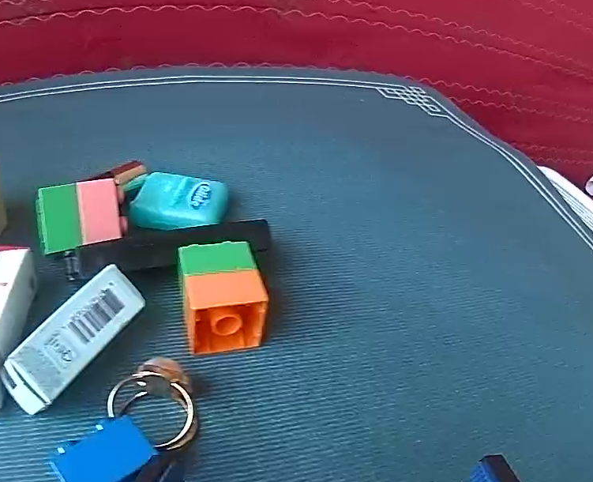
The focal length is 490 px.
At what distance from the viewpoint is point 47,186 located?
0.291 meters

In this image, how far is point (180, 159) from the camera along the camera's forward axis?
13.27 inches

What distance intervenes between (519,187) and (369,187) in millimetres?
159

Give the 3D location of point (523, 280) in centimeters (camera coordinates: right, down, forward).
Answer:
(14.8, 2.1, 29.5)

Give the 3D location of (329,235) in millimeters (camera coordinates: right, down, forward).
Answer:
(20, -3, 290)

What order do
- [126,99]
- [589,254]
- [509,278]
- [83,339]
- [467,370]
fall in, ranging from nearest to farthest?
[83,339]
[467,370]
[509,278]
[589,254]
[126,99]

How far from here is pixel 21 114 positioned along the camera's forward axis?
37.4cm

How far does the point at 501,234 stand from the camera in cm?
33.6

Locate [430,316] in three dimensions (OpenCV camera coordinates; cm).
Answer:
(7.1, 3.9, 25.0)

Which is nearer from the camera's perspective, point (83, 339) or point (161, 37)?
point (83, 339)

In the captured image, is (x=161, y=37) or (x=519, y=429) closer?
(x=519, y=429)

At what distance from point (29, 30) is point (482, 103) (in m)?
0.688

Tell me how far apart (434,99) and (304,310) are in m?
0.423

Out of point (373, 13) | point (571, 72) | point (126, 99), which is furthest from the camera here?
point (571, 72)

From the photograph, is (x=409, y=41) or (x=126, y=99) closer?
(x=126, y=99)

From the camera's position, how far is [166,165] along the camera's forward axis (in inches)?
12.88

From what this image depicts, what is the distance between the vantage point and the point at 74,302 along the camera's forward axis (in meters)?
0.180

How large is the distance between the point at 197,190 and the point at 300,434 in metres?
0.150

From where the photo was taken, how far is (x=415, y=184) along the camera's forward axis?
14.43 inches

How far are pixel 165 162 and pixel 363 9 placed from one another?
1.393 ft

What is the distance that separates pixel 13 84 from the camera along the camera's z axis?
0.430 meters

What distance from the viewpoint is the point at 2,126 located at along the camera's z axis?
13.89 inches

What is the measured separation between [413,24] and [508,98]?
0.256 meters
